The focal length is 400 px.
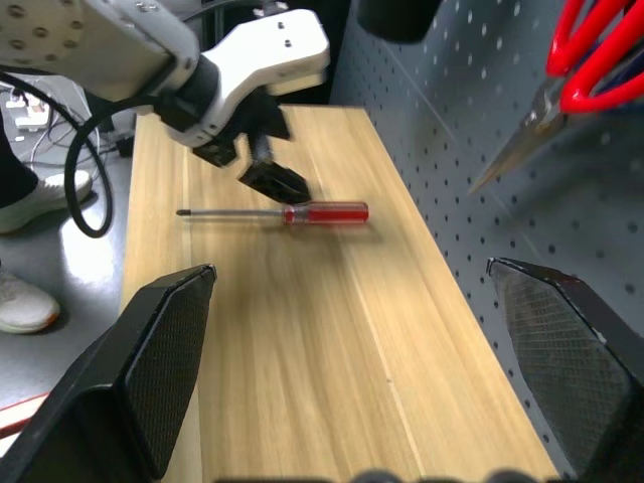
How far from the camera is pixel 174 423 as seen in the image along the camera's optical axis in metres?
0.07

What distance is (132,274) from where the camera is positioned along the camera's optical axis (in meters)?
0.31

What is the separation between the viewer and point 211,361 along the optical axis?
0.904 ft

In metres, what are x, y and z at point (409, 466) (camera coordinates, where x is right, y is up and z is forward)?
(0.059, -0.143, 0.252)

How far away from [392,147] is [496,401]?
0.941 ft

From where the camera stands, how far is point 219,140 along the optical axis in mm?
272

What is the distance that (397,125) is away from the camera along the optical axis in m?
0.45

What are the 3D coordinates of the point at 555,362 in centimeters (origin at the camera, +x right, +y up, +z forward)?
(4.7, -2.3, 7.6)

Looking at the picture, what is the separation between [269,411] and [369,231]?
19.2 cm

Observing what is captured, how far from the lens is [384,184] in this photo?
0.44 metres

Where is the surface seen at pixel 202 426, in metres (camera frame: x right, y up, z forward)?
(-0.071, -0.115, 0.248)

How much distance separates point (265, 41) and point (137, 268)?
0.644ft

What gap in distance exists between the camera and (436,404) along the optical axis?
0.28m

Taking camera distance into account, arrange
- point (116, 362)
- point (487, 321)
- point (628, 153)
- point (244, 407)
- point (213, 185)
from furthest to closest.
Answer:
point (213, 185), point (487, 321), point (244, 407), point (628, 153), point (116, 362)

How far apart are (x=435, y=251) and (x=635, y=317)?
0.599 ft

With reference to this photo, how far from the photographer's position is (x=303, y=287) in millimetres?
328

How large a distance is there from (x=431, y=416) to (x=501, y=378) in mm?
71

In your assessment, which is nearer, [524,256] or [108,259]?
[524,256]

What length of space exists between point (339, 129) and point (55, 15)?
1.153ft

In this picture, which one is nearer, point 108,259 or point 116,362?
point 116,362

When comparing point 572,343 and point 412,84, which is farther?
point 412,84

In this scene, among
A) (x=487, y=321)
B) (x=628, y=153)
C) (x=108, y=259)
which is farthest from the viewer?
(x=108, y=259)

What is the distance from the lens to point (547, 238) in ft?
0.86
